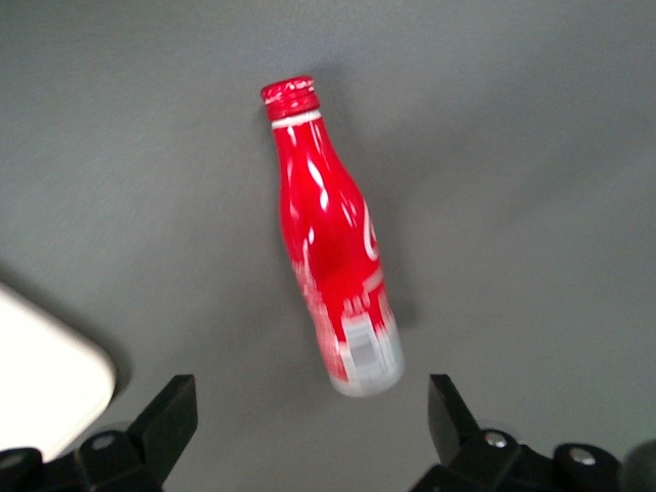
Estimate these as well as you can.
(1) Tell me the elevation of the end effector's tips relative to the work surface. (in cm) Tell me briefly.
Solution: The tool tip's height over the work surface is 11 cm.
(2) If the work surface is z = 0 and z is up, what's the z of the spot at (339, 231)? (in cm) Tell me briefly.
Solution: Relative to the work surface, the height of the spot at (339, 231) is 4 cm.
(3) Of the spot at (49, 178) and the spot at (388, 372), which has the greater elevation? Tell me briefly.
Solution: The one that's higher is the spot at (388, 372).
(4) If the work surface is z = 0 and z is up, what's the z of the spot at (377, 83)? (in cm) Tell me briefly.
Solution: Relative to the work surface, the height of the spot at (377, 83) is 0 cm.
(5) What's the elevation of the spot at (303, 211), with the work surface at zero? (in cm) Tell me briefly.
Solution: Measured up from the work surface, the spot at (303, 211) is at 4 cm.
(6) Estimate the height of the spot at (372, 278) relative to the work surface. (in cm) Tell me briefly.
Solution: Measured up from the work surface, the spot at (372, 278) is at 4 cm.
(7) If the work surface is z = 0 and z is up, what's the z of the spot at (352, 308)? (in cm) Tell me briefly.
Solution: Measured up from the work surface, the spot at (352, 308) is at 4 cm.
